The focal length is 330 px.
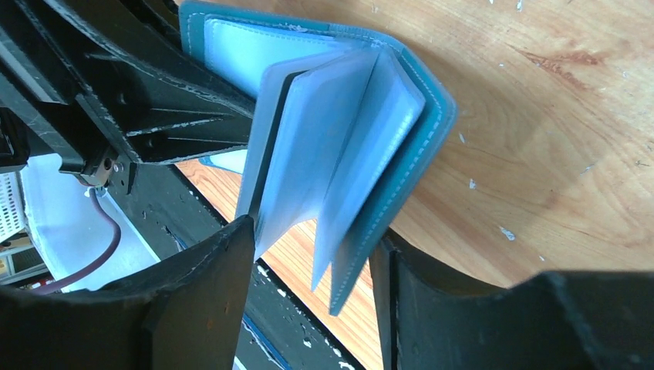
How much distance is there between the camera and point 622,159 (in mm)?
115

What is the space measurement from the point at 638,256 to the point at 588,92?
63 millimetres

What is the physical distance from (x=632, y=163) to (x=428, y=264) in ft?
0.285

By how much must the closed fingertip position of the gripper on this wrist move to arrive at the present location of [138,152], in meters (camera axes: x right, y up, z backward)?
(-0.085, 0.033, -0.012)

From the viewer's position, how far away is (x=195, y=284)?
8.1 centimetres

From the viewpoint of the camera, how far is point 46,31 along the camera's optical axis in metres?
0.108

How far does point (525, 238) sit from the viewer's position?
0.459ft

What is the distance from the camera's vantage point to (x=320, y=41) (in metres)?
0.125

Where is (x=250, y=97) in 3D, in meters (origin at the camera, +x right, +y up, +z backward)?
(-0.033, 0.039, -0.150)

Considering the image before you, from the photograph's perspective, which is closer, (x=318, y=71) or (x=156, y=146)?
(x=318, y=71)

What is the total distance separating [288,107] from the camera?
100mm

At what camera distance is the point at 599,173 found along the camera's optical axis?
0.392 feet

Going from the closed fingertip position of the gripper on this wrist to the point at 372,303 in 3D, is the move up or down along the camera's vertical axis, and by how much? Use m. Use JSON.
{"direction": "down", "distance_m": 0.055}

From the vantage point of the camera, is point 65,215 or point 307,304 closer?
point 307,304

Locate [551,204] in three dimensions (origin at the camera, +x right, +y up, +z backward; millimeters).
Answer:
(91, -9, -131)

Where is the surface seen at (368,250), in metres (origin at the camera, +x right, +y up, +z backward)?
(0.016, -0.023, -0.116)

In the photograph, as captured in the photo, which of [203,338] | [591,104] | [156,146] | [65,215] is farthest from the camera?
[65,215]

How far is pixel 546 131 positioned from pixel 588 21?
0.124 ft

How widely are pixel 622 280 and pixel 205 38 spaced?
5.83 inches

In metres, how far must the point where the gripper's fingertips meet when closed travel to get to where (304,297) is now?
0.109

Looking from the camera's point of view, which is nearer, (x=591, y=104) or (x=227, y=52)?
(x=591, y=104)

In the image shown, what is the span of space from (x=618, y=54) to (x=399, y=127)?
8.3 cm

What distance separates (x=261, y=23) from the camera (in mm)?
129

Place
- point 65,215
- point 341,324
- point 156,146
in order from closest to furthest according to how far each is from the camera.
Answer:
point 156,146 < point 341,324 < point 65,215

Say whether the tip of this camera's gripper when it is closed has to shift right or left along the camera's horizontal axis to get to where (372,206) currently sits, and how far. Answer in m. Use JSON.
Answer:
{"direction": "right", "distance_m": 0.022}

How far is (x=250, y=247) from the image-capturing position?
13.8 centimetres
